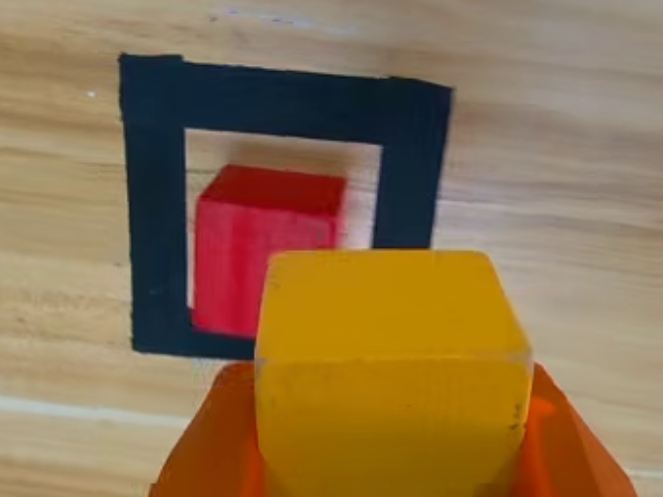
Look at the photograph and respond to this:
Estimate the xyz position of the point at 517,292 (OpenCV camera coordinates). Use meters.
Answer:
(0.062, 0.015, 0.257)

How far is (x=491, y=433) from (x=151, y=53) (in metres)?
0.174

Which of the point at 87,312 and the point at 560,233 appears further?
the point at 87,312

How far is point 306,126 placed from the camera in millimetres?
245

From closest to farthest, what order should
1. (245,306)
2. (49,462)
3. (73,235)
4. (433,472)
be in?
(433,472), (245,306), (73,235), (49,462)

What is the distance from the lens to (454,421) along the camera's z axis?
0.367 feet

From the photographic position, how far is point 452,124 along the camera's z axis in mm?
240

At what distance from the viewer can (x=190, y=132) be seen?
24.9 cm

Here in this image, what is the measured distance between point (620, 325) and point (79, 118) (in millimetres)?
191

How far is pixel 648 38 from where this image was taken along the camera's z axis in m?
0.226

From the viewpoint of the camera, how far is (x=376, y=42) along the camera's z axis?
0.234m

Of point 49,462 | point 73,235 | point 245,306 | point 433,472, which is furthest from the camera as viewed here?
point 49,462

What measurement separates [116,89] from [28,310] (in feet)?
0.290

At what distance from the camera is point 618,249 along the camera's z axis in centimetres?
24.8

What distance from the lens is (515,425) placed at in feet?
0.369

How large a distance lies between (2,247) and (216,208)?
0.335 ft

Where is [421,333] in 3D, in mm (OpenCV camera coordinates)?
(14, 13, 114)

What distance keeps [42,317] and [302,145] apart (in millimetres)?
115

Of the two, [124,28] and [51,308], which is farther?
[51,308]

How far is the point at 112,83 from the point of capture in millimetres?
246

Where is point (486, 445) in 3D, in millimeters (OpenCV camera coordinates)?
(24, 30, 114)

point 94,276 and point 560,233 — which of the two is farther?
point 94,276

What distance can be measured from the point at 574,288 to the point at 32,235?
185 millimetres
